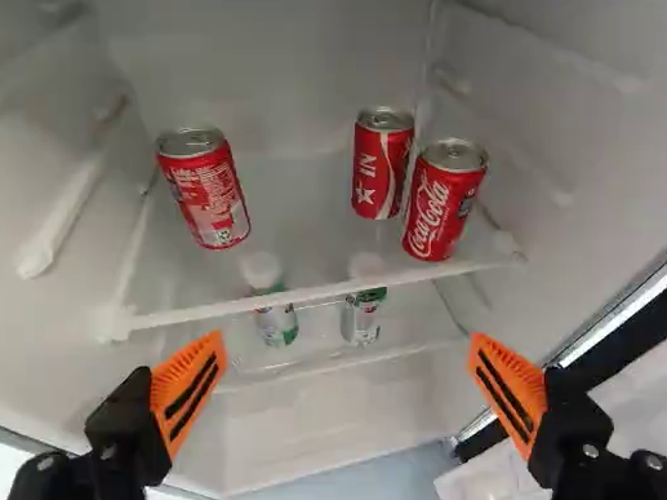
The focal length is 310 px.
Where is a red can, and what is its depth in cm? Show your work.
Pixel: (204, 193)
Edges: (185, 129), (225, 248)
Size in the image = sqrt((225 - 185)**2 + (248 - 129)**2) = 126 px
Physical size ~ 11.0 cm
Distance from the camera = focal length * physical size / size in the image = 310 * 11.0 / 126 = 27.1 cm
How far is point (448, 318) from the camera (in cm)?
48.0
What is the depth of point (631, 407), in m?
0.178
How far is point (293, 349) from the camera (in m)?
0.440
